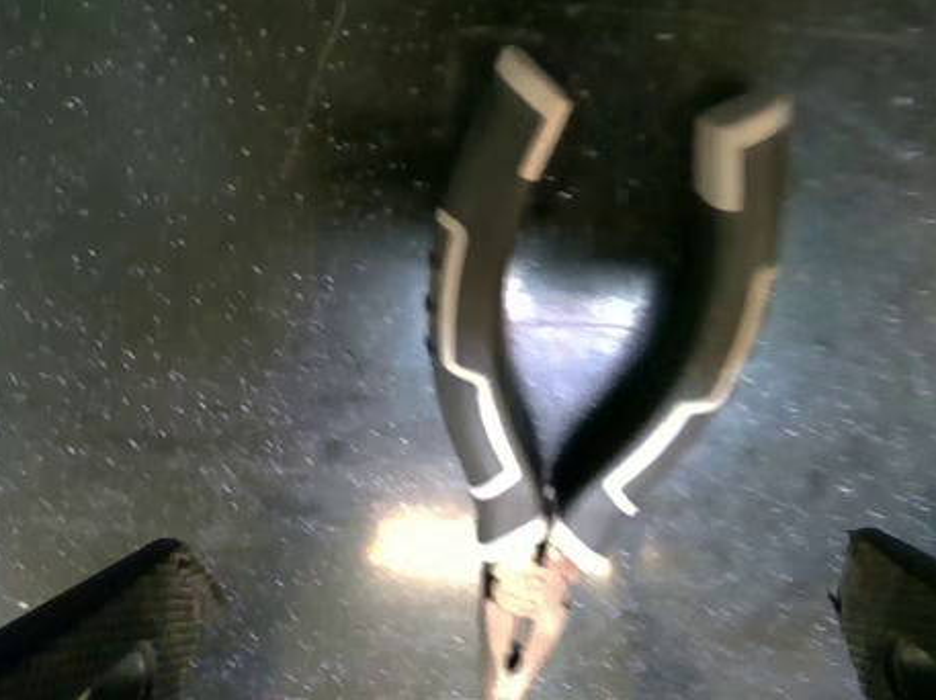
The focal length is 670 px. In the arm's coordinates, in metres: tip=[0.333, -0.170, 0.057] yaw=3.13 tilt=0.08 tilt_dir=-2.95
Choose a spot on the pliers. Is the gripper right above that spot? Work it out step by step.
Pliers: pixel (551, 518)
Where the gripper would land: (498, 450)
Gap right in the picture ≈ 0.011 m
Gap up in the picture ≈ -0.026 m
Picture right, in the arm's axes = (cos(yaw), sin(yaw)) = (cos(3.13), sin(3.13)) = (-1.000, 0.012)
Picture up, in the arm's axes = (-sin(yaw), cos(yaw)) = (-0.012, -1.000)
Move = gap right * picture right + gap up * picture up = 0.011 * (-1.000, 0.012) + (-0.026) * (-0.012, -1.000) = (-0.011, 0.026) m
Target = tip + move = (0.333, -0.170) + (-0.011, 0.026) = (0.322, -0.144) m
Length of the move = sqrt((-0.011)^2 + 0.026^2) = 0.028 m
Lined up (within 0.02 m)? 0.028 >= 0.02, so no
